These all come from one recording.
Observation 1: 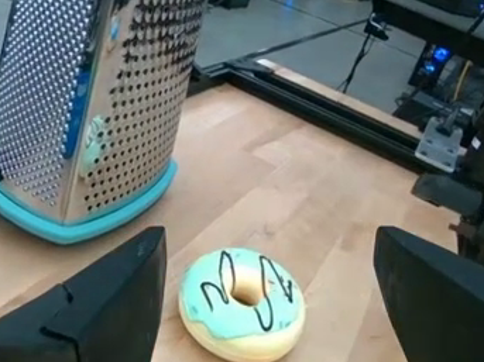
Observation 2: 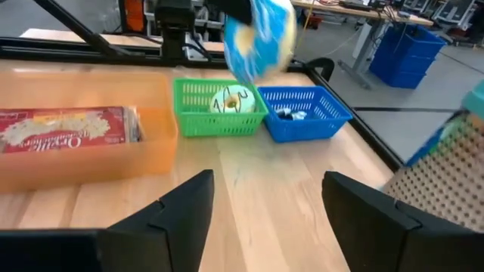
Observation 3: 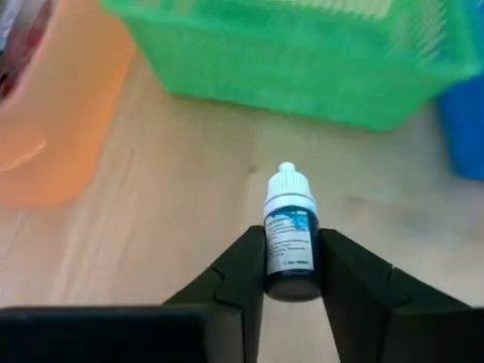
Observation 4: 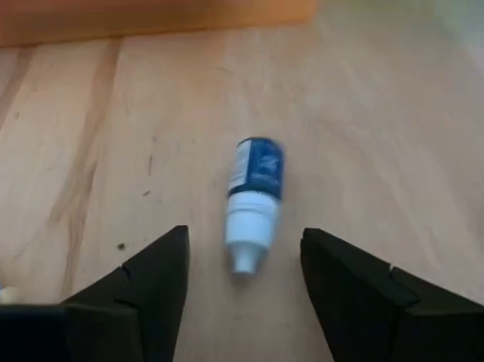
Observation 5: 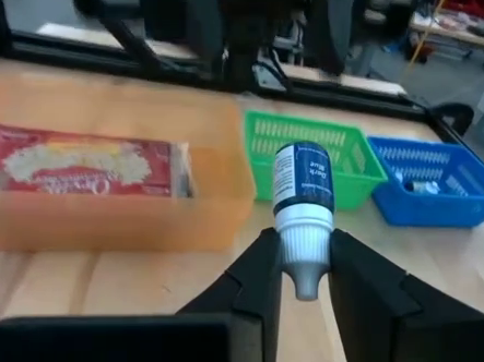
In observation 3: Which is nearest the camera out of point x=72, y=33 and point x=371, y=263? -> point x=371, y=263
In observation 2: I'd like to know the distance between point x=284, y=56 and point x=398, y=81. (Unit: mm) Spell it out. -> three thousand one hundred seventy-four millimetres
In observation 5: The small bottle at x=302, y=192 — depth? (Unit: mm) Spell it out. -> one hundred four millimetres
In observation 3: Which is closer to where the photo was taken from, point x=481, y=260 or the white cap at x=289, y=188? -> the white cap at x=289, y=188
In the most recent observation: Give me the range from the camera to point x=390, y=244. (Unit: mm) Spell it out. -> three hundred sixty-six millimetres
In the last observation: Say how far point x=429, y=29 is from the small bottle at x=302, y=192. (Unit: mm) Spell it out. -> two thousand two hundred nineteen millimetres
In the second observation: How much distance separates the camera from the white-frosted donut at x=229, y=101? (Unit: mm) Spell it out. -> four hundred thirty-three millimetres
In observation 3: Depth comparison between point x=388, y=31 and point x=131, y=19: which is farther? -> point x=388, y=31
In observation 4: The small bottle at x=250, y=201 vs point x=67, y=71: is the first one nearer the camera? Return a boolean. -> true
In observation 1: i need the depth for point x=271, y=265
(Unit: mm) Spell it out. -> three hundred nineteen millimetres
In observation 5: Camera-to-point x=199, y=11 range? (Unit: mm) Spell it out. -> one hundred thirty-six millimetres
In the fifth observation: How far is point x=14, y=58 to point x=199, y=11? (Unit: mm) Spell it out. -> five hundred twenty-five millimetres
